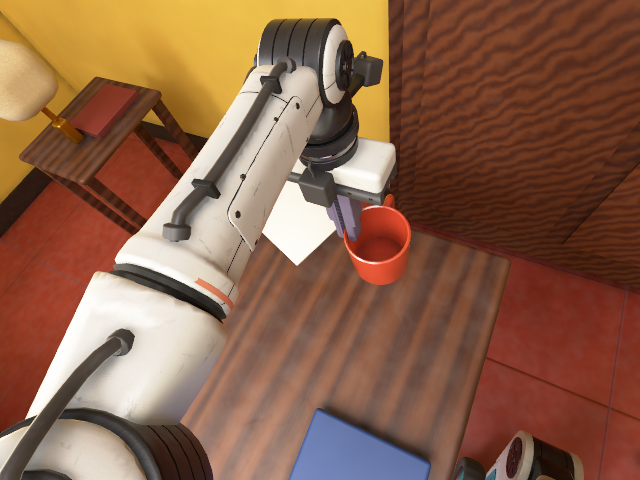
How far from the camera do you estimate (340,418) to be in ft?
1.752

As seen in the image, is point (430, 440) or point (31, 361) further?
point (31, 361)

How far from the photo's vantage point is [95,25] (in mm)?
1430

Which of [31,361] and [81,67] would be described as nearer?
[31,361]

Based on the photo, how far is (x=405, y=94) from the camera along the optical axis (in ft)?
3.142

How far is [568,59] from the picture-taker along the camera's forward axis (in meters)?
0.693

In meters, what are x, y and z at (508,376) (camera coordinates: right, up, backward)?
(0.643, -0.466, -1.195)

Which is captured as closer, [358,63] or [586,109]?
[358,63]

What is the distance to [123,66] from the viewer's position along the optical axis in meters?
1.604

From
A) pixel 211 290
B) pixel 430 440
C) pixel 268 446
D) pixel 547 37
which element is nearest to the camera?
pixel 211 290

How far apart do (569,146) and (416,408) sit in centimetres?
74.2

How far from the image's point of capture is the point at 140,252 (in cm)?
16.4

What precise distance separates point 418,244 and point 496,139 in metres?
0.477

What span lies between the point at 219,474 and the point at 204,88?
140.3 centimetres

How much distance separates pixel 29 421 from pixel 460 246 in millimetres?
640

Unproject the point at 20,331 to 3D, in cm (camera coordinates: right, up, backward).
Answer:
(-139.8, -42.7, -163.5)

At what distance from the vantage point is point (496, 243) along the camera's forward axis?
137.8cm

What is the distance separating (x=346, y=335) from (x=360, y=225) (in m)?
0.225

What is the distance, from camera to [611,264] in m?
1.184

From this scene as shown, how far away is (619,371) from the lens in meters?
1.145

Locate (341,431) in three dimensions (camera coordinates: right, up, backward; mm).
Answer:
(32, -286, -522)

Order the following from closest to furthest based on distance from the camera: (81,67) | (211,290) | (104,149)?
(211,290), (104,149), (81,67)

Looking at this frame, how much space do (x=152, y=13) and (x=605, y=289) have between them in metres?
1.885
